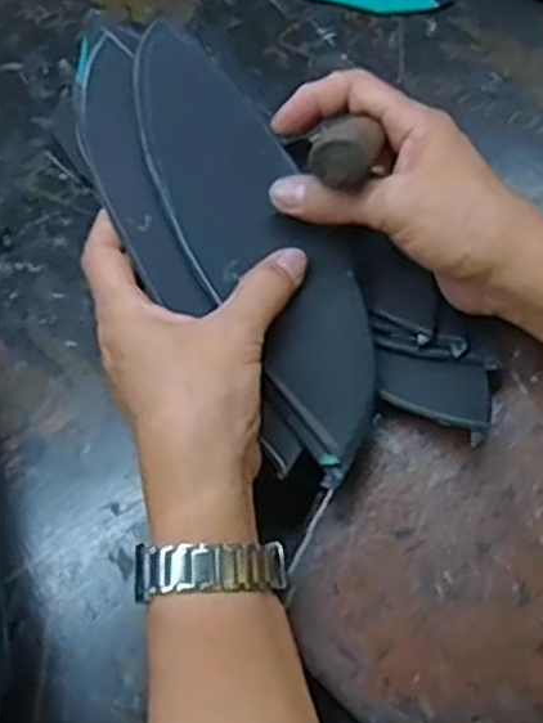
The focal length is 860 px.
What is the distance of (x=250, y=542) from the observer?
328 mm

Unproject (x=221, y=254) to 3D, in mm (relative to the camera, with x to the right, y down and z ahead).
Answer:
(-22, -48, 390)

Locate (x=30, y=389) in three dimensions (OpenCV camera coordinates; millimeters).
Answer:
(-119, 14, 436)

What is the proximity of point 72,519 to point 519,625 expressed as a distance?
206 millimetres

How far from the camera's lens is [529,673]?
1.119ft

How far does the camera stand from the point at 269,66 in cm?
49.8

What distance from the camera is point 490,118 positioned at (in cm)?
47.6

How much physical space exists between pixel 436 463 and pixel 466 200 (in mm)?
116

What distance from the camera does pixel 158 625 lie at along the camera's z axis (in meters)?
0.313

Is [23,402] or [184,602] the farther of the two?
[23,402]

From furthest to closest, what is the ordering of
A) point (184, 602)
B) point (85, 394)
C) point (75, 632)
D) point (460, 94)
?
1. point (460, 94)
2. point (85, 394)
3. point (75, 632)
4. point (184, 602)

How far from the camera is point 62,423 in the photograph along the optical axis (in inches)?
16.78

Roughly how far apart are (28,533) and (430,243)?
0.225 m

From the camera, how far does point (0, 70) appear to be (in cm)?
51.4

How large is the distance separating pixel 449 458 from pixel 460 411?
0.081 ft

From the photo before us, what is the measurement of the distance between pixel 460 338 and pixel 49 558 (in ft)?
0.695

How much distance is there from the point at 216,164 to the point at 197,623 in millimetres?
205

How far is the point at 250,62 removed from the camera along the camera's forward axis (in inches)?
19.70

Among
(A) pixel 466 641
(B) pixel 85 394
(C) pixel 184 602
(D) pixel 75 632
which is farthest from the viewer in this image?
(B) pixel 85 394

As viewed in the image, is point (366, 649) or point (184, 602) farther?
point (366, 649)

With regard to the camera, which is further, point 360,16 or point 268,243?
point 360,16

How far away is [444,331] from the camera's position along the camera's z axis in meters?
0.386

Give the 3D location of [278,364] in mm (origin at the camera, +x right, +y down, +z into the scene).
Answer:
(3, 1, 375)
